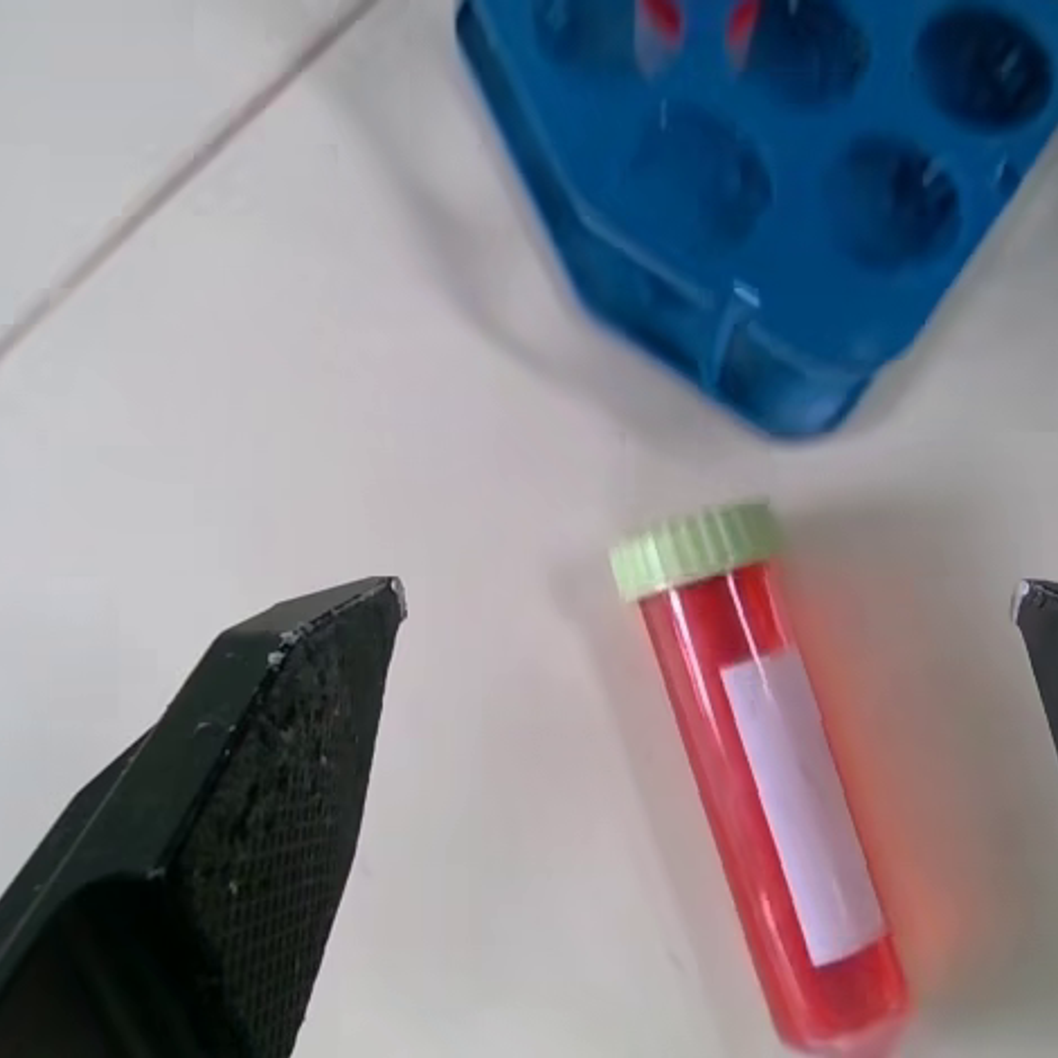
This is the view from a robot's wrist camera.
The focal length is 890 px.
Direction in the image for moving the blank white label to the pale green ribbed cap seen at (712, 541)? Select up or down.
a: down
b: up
b
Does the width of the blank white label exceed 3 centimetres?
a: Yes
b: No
b
